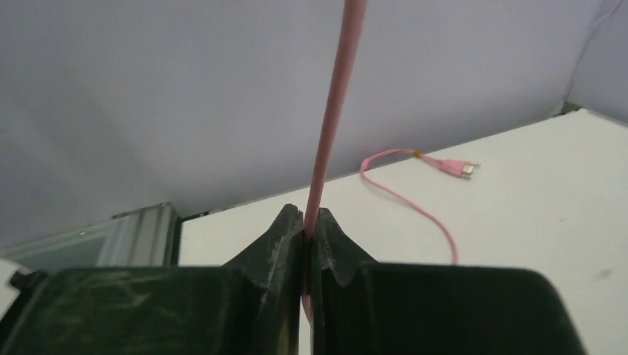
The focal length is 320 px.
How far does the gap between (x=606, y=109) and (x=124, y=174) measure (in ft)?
2.57

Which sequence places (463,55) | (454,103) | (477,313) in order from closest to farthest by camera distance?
(477,313) → (463,55) → (454,103)

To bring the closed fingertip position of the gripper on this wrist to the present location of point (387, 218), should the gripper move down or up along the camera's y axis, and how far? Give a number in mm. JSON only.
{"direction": "down", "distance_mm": 37}

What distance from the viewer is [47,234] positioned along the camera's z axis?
0.48 metres

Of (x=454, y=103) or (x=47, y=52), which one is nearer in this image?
(x=47, y=52)

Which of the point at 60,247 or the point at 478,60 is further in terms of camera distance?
the point at 478,60

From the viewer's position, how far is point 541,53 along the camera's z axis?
528 mm

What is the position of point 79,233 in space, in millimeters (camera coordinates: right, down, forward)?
(-347, 86, 473)

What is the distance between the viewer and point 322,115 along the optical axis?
486 millimetres

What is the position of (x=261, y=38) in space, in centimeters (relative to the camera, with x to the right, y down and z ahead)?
(-6.3, -17.5, 40.5)

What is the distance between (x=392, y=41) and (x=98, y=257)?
52.2 centimetres

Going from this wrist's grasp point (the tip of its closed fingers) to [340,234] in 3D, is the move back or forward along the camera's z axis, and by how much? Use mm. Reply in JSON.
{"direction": "back", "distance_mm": 42}

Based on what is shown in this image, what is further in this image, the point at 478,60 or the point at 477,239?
the point at 478,60

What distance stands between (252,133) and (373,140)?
0.665 feet

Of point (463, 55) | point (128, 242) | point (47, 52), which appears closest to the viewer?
point (47, 52)

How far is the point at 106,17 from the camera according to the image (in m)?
0.35

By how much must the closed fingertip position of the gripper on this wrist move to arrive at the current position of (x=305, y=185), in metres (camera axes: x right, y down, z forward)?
(-0.008, -0.003, 0.397)

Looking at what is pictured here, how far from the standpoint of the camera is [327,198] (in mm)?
465

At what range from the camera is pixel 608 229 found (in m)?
0.35

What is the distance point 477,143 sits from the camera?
52.2cm

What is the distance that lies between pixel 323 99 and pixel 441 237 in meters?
0.25

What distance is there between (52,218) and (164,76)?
0.929ft

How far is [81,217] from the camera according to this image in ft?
1.58

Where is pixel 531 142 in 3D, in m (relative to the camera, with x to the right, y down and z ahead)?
(0.348, -0.053, 0.500)

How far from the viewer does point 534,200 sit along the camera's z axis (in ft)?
1.32

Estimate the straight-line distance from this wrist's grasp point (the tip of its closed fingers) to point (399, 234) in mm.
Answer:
269

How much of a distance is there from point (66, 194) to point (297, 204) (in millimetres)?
333
